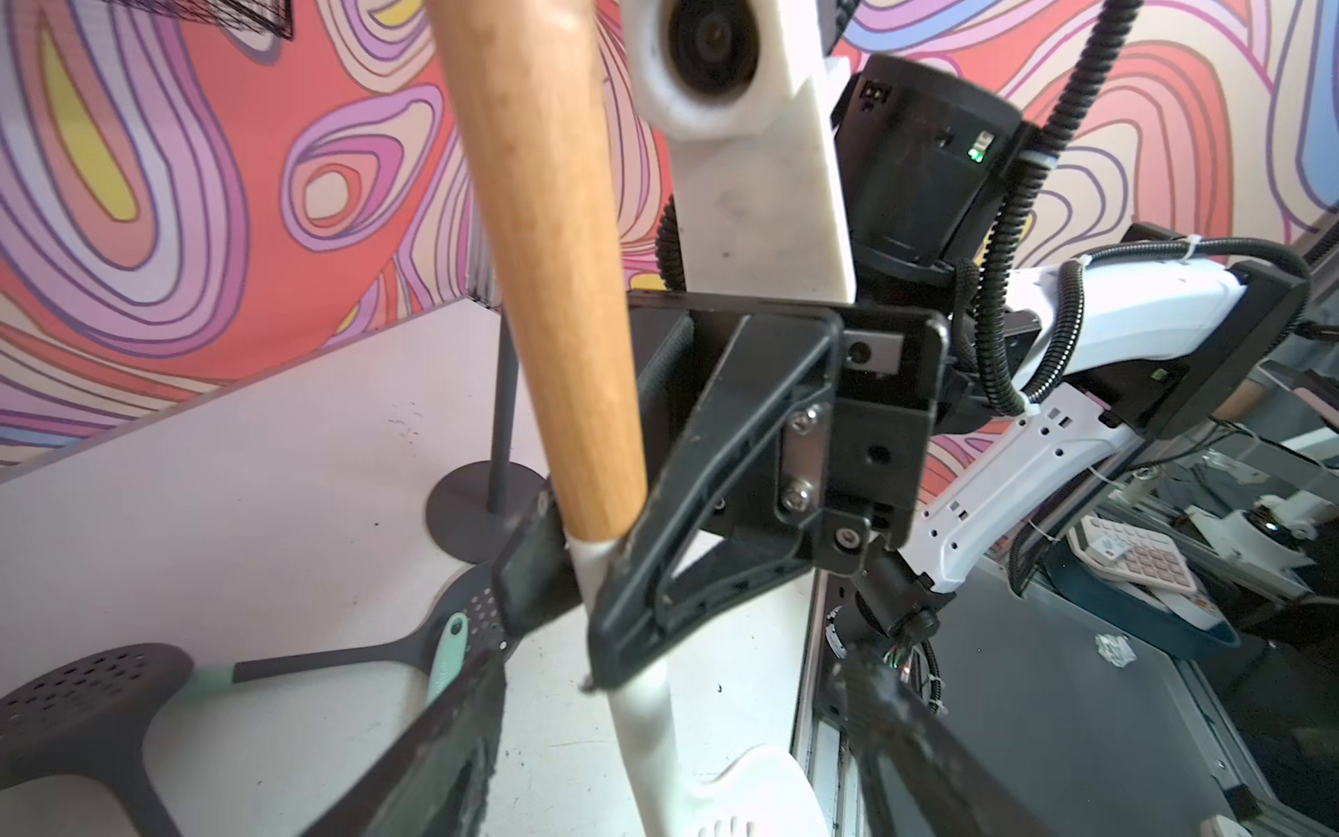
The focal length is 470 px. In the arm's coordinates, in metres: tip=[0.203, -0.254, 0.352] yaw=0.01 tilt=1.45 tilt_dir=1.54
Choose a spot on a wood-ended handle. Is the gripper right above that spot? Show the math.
Wood-ended handle: pixel (518, 54)
Where the gripper would land: (672, 675)
Gap right in the image ~ -0.045 m
Gap up in the image ~ 0.010 m
Image right, in the arm's axes = (cos(yaw), sin(yaw)) = (cos(0.01), sin(0.01)) = (1.000, 0.010)
Image up, in the arm's axes = (-sin(yaw), cos(yaw)) = (-0.010, 1.000)
Move = gap right * image right + gap up * image up = -0.045 * (1.000, 0.010) + 0.010 * (-0.010, 1.000) = (-0.045, 0.010) m
Target = tip + move = (0.203, -0.254) + (-0.045, 0.010) = (0.158, -0.244) m
Distance to move = sqrt((-0.045)**2 + 0.010**2) = 0.046 m
Lined up (within 0.02 m)? 0.046 >= 0.02, so no
